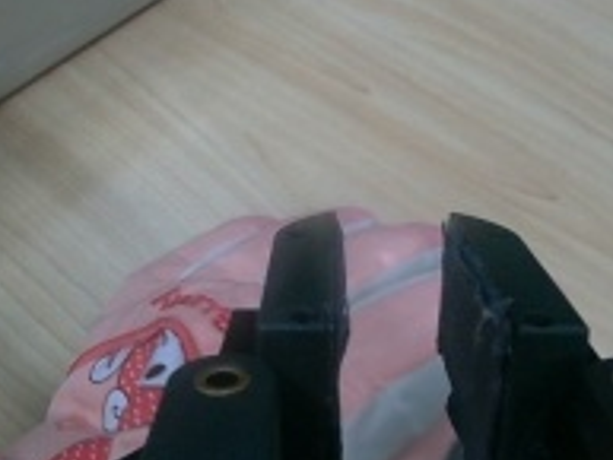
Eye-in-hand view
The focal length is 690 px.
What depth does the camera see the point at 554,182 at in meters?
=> 0.297 meters
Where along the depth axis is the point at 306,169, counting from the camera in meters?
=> 0.295 meters
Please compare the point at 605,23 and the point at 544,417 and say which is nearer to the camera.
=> The point at 544,417
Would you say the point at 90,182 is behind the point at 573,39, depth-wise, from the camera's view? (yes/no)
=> No
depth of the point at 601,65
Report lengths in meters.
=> 0.343 meters
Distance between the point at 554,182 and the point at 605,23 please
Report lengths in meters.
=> 0.120 meters
